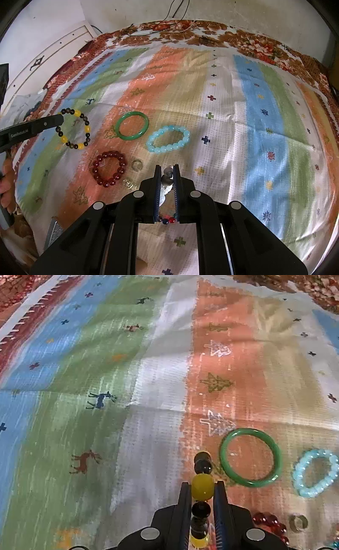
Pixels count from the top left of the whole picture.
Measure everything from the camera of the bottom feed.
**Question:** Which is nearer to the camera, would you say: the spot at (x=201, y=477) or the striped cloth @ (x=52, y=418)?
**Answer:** Closer: the spot at (x=201, y=477)

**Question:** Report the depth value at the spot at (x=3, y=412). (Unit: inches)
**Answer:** Maybe 10.3 in.

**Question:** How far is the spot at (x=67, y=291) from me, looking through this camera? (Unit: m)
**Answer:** It's about 0.464 m away.

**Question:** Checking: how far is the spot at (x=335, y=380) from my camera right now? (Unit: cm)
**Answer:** Somewhere near 33.6 cm.

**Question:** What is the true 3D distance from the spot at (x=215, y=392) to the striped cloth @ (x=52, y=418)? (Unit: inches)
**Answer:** approx 8.1 in

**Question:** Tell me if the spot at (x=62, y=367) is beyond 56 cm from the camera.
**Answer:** no

